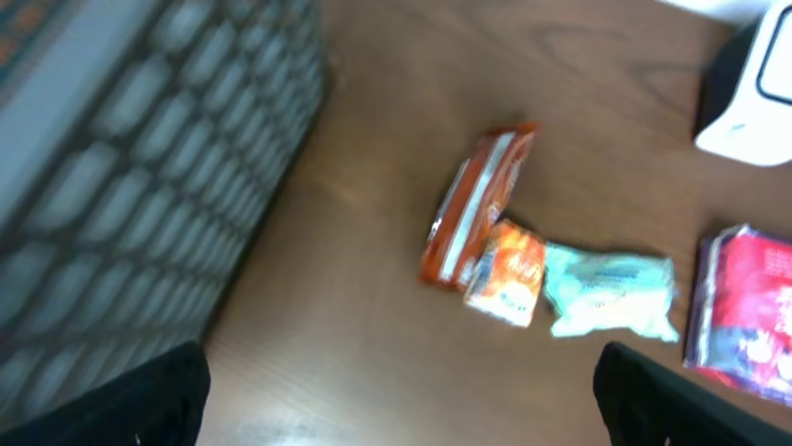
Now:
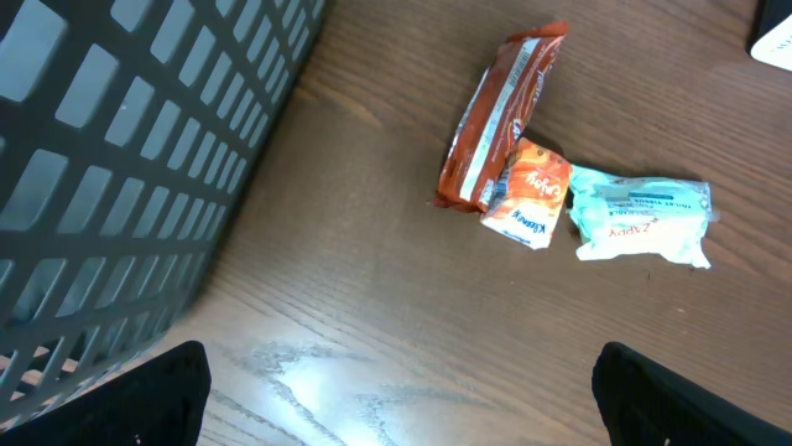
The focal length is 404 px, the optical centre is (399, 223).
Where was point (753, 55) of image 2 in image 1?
[698, 145]
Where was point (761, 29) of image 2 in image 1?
[703, 122]
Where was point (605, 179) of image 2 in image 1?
[575, 257]
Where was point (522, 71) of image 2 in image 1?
[498, 162]
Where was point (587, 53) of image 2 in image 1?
[554, 144]
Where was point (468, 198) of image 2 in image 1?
[448, 278]
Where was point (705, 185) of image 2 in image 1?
[667, 262]
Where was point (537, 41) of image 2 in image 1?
[511, 137]
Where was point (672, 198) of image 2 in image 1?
[636, 277]
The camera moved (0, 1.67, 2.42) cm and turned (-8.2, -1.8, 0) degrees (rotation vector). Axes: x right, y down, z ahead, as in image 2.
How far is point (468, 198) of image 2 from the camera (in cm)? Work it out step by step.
Match in image 1: (448, 278)
Lens distortion: small
Corrected for the turn = (448, 278) rotated by (8.2, 1.8, 0) degrees = (460, 220)
Parallax in y = 220 - 198 = 22 px
Pixels from centre = 220 - 223 = -3 px
Depth = (focal length · move down - pixels from centre · move ahead) / parallax = (404 · 1.67 - (-3) · 2.42) / 22 = (674.68 - (-7.26)) / 22 = 681.94 / 22 = 31.0 cm
